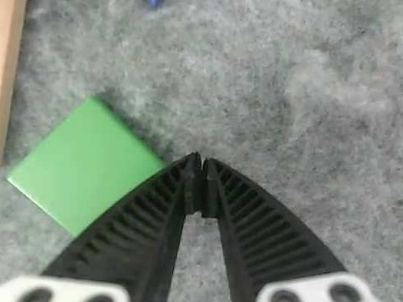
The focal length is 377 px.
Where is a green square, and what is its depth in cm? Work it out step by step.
Position in the image: (82, 174)
Edge pixels: (43, 210), (128, 129)
Apparent span = √((128 - 43)² + (210 - 129)²) = 117 px
Actual span ≈ 3.4 cm
Distance = focal length · actual span / apparent span = 377 · 3.4 / 117 = 11.0 cm
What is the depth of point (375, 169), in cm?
13.7
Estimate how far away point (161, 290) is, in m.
0.09
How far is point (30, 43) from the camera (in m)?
0.12
